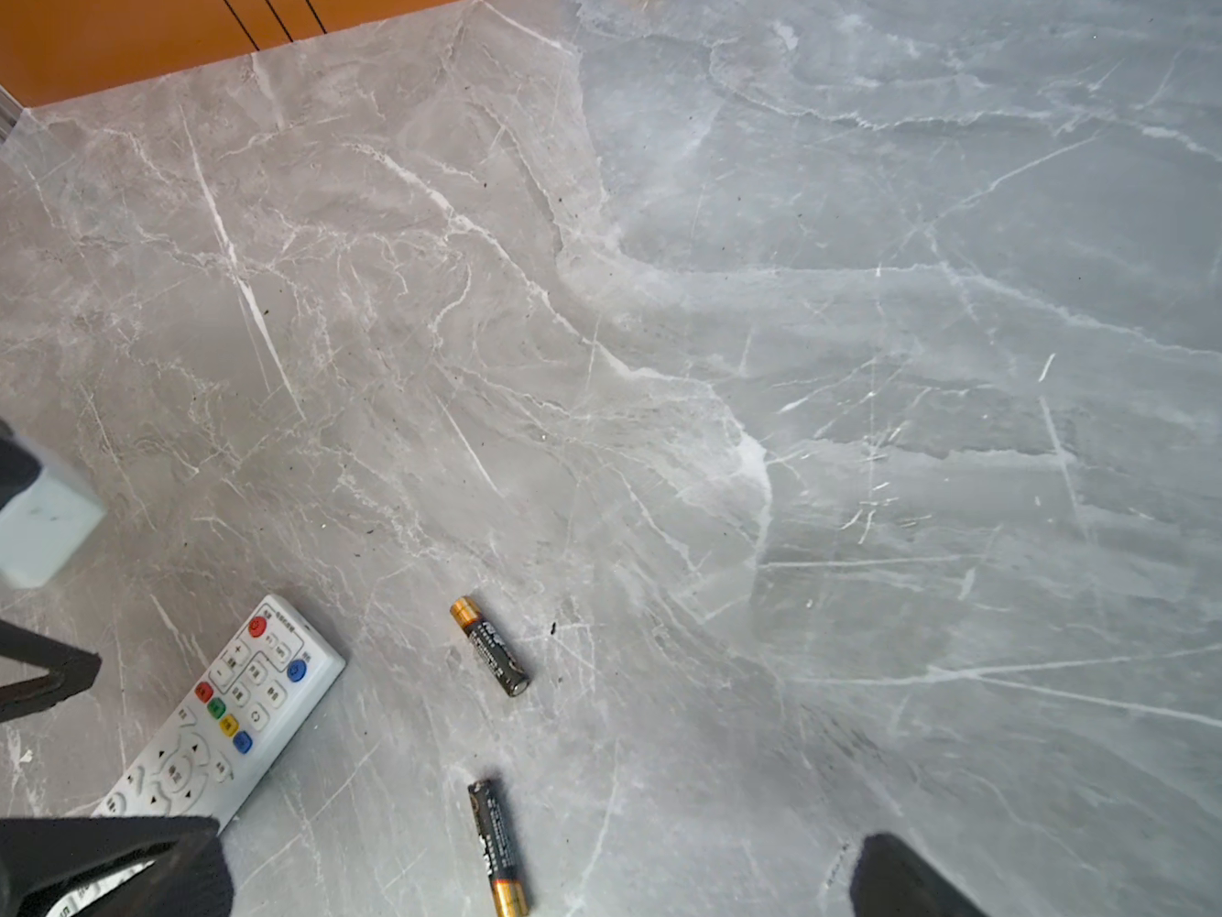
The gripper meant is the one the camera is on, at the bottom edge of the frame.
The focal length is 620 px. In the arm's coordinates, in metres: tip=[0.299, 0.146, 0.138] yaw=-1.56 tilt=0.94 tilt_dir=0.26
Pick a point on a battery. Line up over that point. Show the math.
Battery: pixel (487, 808)
Going straight down, the gripper lands at: (666, 840)
Offset right in the image ≈ -0.061 m
Offset up in the image ≈ 0.010 m
Image right, in the arm's axes = (cos(yaw), sin(yaw)) = (cos(-1.56), sin(-1.56)) = (0.011, -1.000)
Image up, in the arm's axes = (-sin(yaw), cos(yaw)) = (1.000, 0.011)
Move = offset right × image right + offset up × image up = -0.061 × (0.011, -1.000) + 0.010 × (1.000, 0.011) = (0.009, 0.061) m
Goal = tip + move = (0.299, 0.146) + (0.009, 0.061) = (0.308, 0.207) m
Distance to move = √(0.009² + 0.061²) = 0.062 m
Lined up before moving (within 0.02 m)? 0.062 ≥ 0.02, so no
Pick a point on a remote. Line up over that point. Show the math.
Remote: pixel (273, 671)
Going straight down, the gripper lands at: (666, 840)
Offset right in the image ≈ -0.158 m
Offset up in the image ≈ 0.061 m
Image right, in the arm's axes = (cos(yaw), sin(yaw)) = (cos(-1.56), sin(-1.56)) = (0.011, -1.000)
Image up, in the arm's axes = (-sin(yaw), cos(yaw)) = (1.000, 0.011)
Move = offset right × image right + offset up × image up = -0.158 × (0.011, -1.000) + 0.061 × (1.000, 0.011) = (0.059, 0.159) m
Goal = tip + move = (0.299, 0.146) + (0.059, 0.159) = (0.358, 0.305) m
Distance to move = √(0.059² + 0.159²) = 0.170 m
Lined up before moving (within 0.02 m)? 0.170 ≥ 0.02, so no
